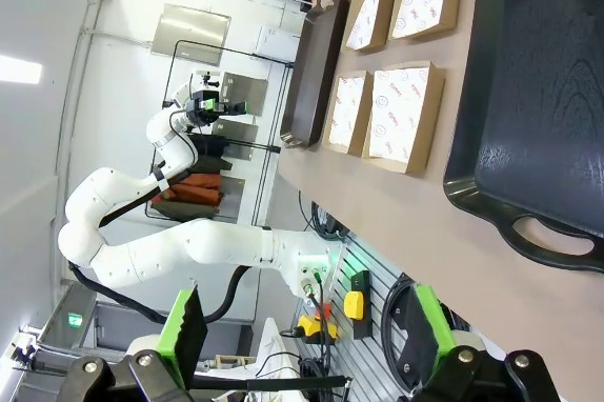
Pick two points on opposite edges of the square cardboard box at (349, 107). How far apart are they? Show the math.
Real size ~ 15.0 cm
Opposite edges: (341, 153), (357, 72)
Apparent size = sqrt((357 - 341)**2 + (153 - 72)**2) = 83 px
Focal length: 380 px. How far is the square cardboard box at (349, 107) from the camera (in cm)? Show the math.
Distance from the camera = focal length * real size / apparent size = 380 * 15.0 / 83 = 68.7 cm
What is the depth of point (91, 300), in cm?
429.8
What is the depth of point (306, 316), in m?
0.962
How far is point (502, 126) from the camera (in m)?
0.336
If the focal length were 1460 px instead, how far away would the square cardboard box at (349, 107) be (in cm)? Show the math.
Distance from the camera = focal length * real size / apparent size = 1460 * 15.0 / 83 = 263.9 cm
